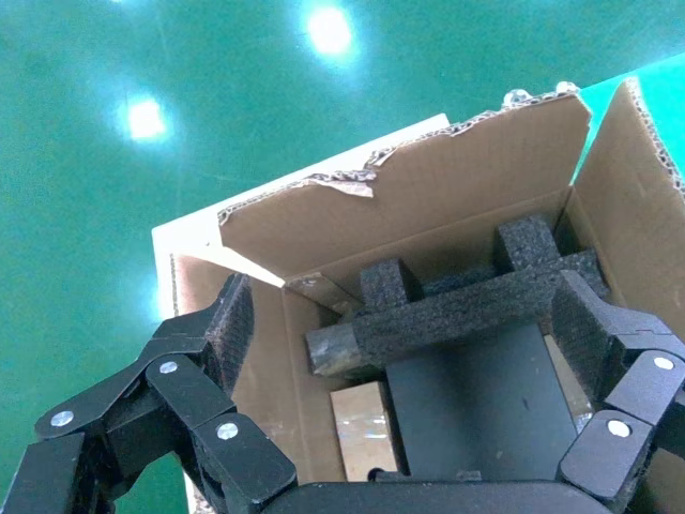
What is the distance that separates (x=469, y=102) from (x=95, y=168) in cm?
43.0

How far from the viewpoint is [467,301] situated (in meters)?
0.297

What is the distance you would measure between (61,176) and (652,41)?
2.142ft

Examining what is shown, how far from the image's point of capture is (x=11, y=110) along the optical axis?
61.3cm

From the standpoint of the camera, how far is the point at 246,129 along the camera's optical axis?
20.42 inches

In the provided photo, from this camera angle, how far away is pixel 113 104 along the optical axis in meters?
0.573

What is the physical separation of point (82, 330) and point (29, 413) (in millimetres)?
108

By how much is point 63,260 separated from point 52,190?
90 mm

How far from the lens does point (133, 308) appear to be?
513mm

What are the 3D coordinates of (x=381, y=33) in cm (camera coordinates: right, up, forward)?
(4.2, 23.9, 49.9)

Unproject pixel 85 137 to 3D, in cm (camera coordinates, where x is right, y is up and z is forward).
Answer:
(-30.7, 14.2, 57.5)

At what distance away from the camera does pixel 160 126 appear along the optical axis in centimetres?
54.9

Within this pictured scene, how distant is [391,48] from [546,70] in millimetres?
160

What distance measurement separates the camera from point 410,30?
0.491m

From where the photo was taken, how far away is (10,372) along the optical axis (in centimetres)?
54.0

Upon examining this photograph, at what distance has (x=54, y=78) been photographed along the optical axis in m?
0.606

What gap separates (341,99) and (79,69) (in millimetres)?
347

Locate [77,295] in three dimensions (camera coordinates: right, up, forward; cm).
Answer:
(-29.4, -4.3, 53.5)
